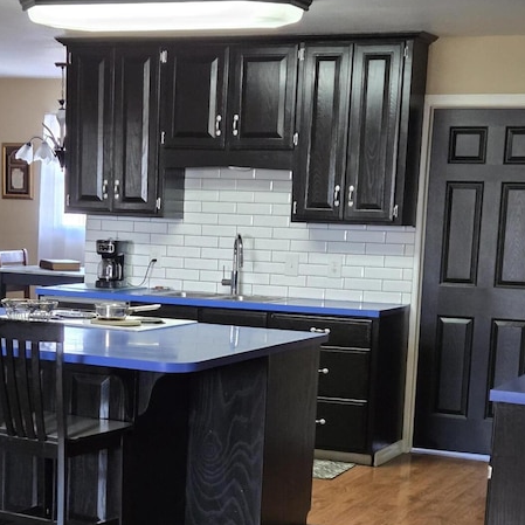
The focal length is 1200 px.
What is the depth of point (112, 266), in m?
7.664
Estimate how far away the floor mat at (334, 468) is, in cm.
668.8
